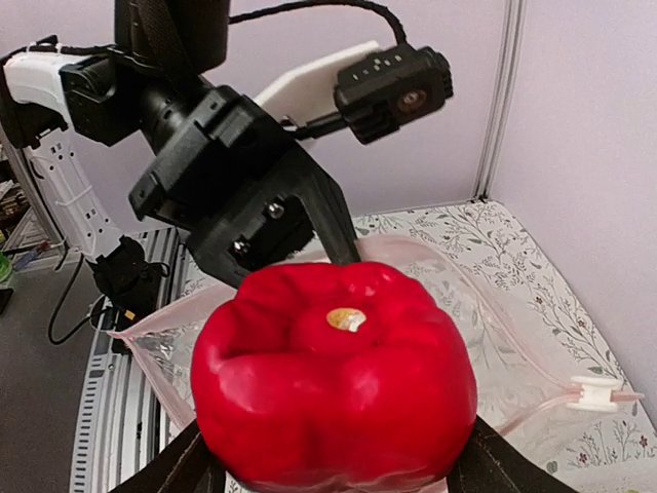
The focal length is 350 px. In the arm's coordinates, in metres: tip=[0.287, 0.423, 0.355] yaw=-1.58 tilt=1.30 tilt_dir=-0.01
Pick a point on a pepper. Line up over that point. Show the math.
Pepper: at (334, 375)
Where the gripper would land: (334, 423)
Error right in the picture ≈ 0.001 m
Error up in the picture ≈ -0.002 m
Picture right, in the arm's axes = (cos(yaw), sin(yaw)) = (cos(-1.58), sin(-1.58)) = (-0.009, -1.000)
Picture up, in the arm's axes = (-sin(yaw), cos(yaw)) = (1.000, -0.009)
Move = error right × picture right + error up × picture up = 0.001 × (-0.009, -1.000) + (-0.002) × (1.000, -0.009) = (-0.002, -0.001) m
Target = tip + move = (0.287, 0.423) + (-0.002, -0.001) = (0.285, 0.422) m
Distance to move = √((-0.002)² + (-0.001)²) = 0.002 m
Already lined up (within 0.02 m)? 0.002 < 0.02, so yes
